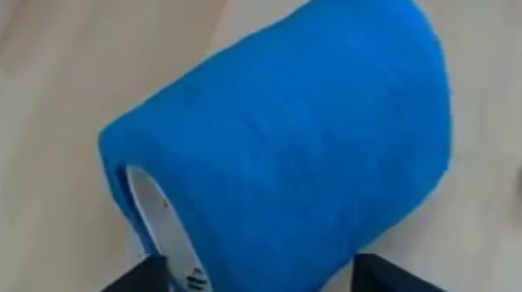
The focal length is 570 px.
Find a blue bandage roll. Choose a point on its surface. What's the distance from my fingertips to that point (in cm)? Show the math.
Where the fingertips would meet: at (266, 281), depth: about 11.0 cm
Blue bandage roll: at (289, 141), depth: about 9.3 cm
Forward = object depth - fingertip depth = 9.3 - 11.0 = -1.7 cm
Right of the fingertips: about 0.2 cm
Down from the fingertips: about -2.6 cm
Distance = sqrt(forward^2 + right^2 + down^2) = sqrt((-1.7)^2 + 0.2^2 + (-2.6)^2) = 3.1 cm
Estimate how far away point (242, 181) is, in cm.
9.0
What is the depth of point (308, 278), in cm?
10.0
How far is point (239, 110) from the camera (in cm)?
9.4
